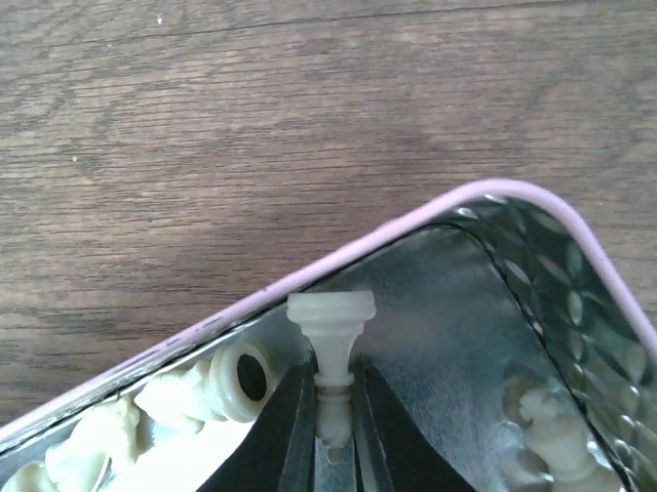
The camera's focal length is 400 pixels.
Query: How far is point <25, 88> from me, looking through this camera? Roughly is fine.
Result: Estimated at 12cm.
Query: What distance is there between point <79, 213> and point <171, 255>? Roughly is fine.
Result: I'd say 3cm.
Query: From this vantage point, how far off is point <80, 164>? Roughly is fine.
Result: Depth: 12cm.
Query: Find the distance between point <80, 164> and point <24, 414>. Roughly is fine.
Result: roughly 7cm
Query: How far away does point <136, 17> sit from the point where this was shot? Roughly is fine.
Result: I'd say 12cm.
